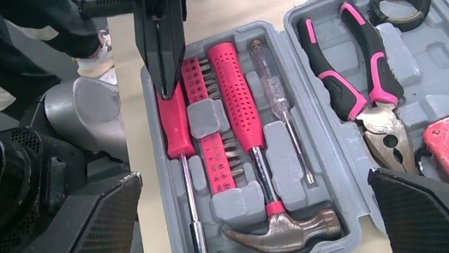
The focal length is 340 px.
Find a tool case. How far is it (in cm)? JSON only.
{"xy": [441, 61], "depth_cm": 24.7}
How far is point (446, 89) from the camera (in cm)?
23.7
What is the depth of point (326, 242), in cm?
20.8
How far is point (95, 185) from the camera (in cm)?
8.4
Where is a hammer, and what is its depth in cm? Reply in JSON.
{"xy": [287, 236], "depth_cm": 21.5}
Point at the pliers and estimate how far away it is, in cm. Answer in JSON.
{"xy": [388, 141], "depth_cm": 22.4}
